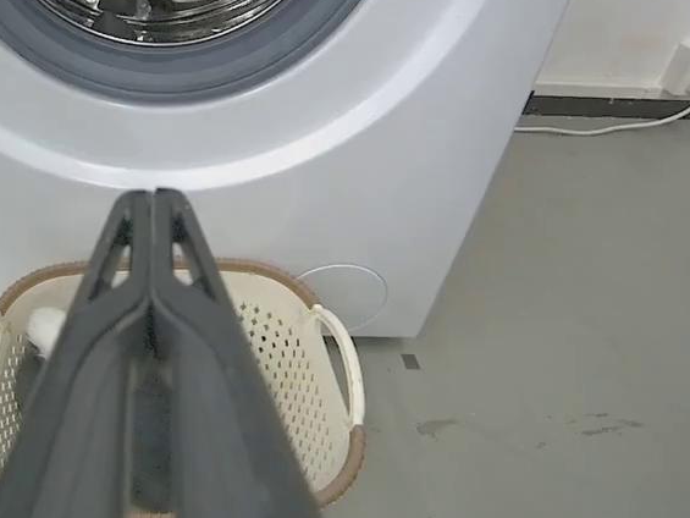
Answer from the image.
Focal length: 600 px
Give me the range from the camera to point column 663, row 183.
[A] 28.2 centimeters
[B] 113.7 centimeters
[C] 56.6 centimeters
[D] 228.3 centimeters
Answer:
B
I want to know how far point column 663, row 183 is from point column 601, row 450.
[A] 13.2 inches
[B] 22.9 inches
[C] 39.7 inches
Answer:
B
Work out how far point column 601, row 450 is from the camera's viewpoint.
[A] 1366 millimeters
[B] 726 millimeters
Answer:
B
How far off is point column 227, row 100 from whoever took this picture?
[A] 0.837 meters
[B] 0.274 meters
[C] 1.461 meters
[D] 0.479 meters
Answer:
D
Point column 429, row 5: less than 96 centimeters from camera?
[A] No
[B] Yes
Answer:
B
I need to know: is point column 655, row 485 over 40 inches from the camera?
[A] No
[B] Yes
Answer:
A
